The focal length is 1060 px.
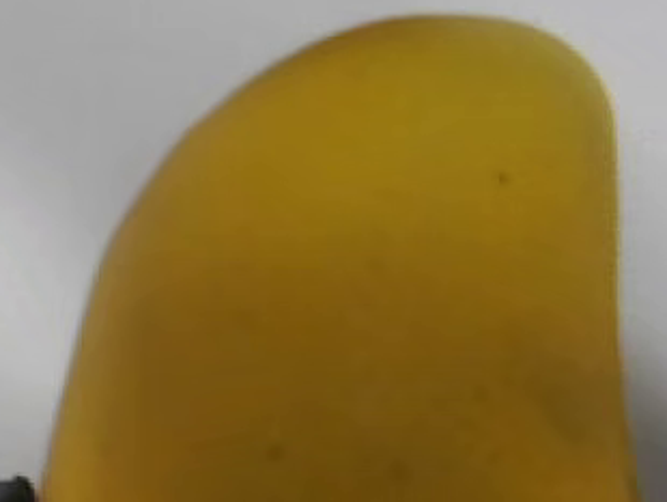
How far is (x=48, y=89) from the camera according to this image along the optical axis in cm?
15.1

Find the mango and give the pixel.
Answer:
(349,339)

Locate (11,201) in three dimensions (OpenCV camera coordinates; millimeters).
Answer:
(-45, -7, 149)

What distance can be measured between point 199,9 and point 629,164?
0.211 feet

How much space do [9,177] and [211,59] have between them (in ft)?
0.108

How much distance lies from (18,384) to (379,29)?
69 millimetres

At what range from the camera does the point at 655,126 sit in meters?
0.147

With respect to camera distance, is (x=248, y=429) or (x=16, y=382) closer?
(x=248, y=429)

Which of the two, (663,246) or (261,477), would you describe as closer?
(261,477)

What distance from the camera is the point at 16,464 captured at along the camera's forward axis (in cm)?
14.2

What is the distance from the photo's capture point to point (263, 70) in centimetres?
15.0

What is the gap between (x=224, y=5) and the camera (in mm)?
152

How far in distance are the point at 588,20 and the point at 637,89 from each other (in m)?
0.012

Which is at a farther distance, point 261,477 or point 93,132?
point 93,132

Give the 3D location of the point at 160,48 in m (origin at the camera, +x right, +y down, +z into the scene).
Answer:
(-0.025, -0.029, 0.152)

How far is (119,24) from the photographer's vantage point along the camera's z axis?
0.153 meters

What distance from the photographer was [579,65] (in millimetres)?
147

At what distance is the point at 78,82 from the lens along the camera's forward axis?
0.151 meters
